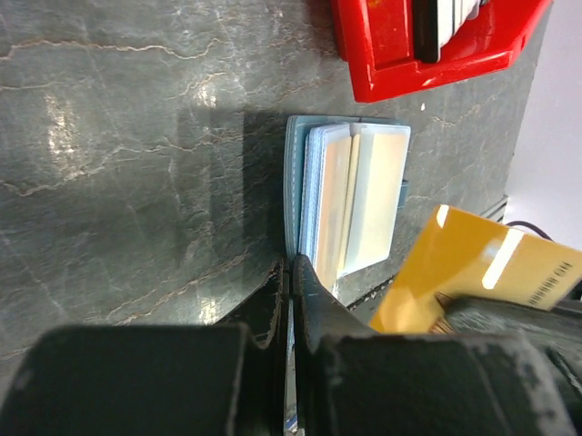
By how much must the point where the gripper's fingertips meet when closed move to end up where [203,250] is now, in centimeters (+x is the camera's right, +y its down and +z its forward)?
(-3.8, -0.6, 0.2)

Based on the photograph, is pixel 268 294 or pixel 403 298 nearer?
pixel 268 294

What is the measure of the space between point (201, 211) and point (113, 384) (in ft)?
0.390

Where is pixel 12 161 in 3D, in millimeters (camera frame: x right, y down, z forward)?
(-76, -15, 94)

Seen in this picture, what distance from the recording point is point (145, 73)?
0.114 metres

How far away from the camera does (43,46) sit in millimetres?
93

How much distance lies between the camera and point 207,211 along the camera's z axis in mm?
148

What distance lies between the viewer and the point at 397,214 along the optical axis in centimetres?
30.3

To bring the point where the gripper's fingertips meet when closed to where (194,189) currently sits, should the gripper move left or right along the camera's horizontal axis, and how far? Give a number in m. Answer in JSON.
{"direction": "left", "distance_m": 0.038}

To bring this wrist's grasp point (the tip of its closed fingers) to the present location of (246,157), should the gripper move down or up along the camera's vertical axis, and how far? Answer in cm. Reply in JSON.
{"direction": "up", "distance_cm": 4.7}

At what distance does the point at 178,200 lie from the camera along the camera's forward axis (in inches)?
5.36

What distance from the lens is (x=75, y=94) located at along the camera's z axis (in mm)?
101

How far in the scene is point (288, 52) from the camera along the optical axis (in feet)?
0.523

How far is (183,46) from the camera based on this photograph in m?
0.122

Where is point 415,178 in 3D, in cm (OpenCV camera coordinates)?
(10.5, -3.6, 31.4)

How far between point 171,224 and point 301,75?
0.305 feet

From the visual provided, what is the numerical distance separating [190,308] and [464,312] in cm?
11.1

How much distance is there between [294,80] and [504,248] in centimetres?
11.5

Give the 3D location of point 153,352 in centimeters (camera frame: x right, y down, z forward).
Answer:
(-1.3, 1.2, 3.2)

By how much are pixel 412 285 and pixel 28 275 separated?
13.5cm

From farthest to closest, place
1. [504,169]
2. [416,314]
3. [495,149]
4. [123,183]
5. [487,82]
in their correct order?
1. [504,169]
2. [495,149]
3. [487,82]
4. [416,314]
5. [123,183]

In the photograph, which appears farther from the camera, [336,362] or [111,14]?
[111,14]

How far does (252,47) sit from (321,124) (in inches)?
1.67

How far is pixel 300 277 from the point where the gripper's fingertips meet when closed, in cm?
3.2

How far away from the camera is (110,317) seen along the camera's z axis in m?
0.127

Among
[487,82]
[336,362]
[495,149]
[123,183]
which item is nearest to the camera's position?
[336,362]

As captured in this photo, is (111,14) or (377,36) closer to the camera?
(111,14)
